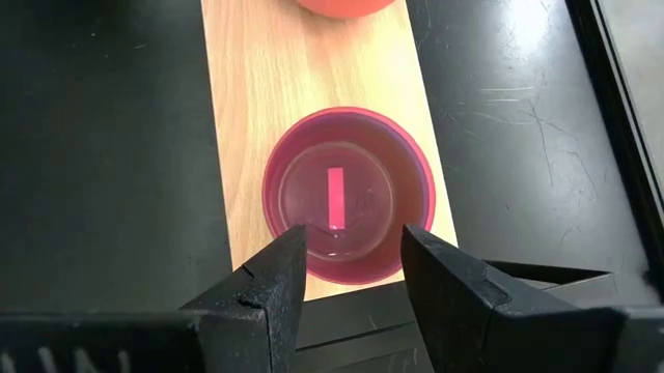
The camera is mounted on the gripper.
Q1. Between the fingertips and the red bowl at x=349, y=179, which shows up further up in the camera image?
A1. The red bowl at x=349, y=179.

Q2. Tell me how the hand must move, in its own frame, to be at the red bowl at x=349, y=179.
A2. Right: 5mm; down: 34mm; forward: 157mm.

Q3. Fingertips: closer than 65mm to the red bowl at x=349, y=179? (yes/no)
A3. No.

